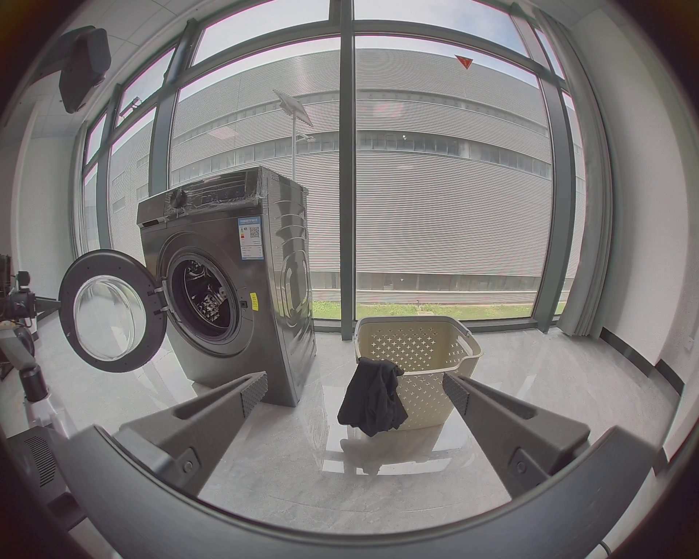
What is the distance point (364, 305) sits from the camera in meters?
1.175

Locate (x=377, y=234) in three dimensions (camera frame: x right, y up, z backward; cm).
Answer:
(15.3, 24.7, -103.1)

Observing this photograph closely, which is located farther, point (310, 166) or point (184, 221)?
point (310, 166)

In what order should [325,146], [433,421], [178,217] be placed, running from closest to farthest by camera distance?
[178,217] < [433,421] < [325,146]

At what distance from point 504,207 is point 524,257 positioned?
1.262 feet

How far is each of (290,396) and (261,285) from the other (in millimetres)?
440

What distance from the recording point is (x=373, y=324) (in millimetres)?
681

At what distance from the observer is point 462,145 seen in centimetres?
82.7

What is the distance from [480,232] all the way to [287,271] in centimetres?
108.9

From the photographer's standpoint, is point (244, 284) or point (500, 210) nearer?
point (244, 284)

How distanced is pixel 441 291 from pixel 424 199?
1.846 feet

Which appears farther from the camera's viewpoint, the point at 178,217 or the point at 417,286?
the point at 417,286

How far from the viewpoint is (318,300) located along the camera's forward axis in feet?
3.870

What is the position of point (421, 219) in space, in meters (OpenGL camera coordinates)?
(0.394, 0.328, -0.984)

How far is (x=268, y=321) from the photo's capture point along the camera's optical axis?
0.516m

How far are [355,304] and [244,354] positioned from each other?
2.381 feet

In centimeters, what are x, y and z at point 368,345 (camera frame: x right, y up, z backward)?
(7.4, -25.3, -70.2)

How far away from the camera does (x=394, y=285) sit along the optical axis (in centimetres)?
112.2

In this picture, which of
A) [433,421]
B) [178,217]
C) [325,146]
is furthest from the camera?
[325,146]

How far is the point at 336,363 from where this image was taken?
92.3 centimetres

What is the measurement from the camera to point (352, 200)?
2.894 ft

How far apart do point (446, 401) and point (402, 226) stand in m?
0.851

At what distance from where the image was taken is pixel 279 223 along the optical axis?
521 mm
